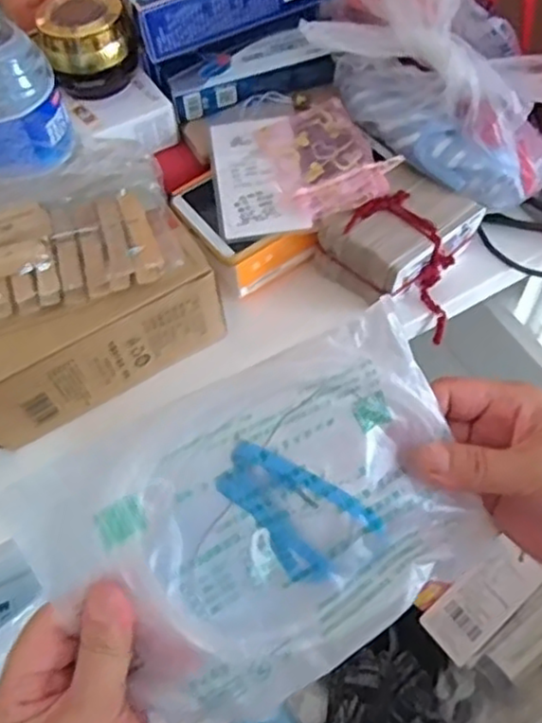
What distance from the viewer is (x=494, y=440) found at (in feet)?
1.157

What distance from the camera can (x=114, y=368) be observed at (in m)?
0.449

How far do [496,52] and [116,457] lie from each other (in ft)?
1.112

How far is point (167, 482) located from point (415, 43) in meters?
0.317

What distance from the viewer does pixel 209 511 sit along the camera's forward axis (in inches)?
12.12

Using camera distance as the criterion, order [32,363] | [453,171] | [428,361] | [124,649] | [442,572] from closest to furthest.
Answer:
[124,649], [442,572], [32,363], [453,171], [428,361]

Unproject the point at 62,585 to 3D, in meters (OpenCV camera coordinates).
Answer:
(-0.088, 0.094, 0.293)

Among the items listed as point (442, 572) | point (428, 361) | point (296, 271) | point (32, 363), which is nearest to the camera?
point (442, 572)

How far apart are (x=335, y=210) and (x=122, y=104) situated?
0.173 m

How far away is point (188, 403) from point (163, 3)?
0.310 meters

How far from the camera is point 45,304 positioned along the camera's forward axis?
1.356 ft

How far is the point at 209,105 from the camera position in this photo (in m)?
0.511

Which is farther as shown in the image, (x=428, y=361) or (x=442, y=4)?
(x=428, y=361)

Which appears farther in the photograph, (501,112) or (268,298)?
(268,298)

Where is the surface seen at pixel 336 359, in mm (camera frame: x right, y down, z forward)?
(31, -1, 321)

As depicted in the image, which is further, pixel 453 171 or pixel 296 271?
pixel 296 271

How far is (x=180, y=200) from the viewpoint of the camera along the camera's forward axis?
1.582ft

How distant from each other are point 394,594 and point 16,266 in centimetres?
27.8

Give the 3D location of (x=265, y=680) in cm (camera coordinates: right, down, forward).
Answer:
(-0.2, 13.4, 29.2)

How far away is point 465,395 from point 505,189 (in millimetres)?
196

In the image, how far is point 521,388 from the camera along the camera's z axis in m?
0.346

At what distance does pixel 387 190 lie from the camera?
0.469 metres

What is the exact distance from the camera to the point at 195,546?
30.3 cm
